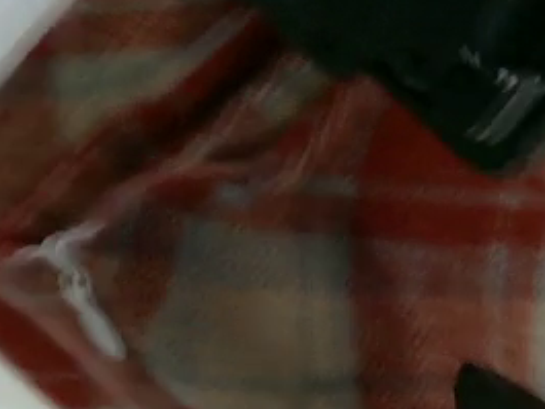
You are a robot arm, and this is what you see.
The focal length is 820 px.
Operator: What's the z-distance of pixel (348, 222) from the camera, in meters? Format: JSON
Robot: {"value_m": 0.196}
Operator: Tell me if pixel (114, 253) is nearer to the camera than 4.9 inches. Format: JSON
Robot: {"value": false}
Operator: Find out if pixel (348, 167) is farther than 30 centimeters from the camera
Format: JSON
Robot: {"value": false}
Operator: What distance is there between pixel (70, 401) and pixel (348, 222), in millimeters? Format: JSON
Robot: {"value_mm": 86}
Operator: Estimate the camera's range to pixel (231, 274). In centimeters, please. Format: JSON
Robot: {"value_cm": 19.3}
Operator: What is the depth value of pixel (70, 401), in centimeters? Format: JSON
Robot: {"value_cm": 20.8}
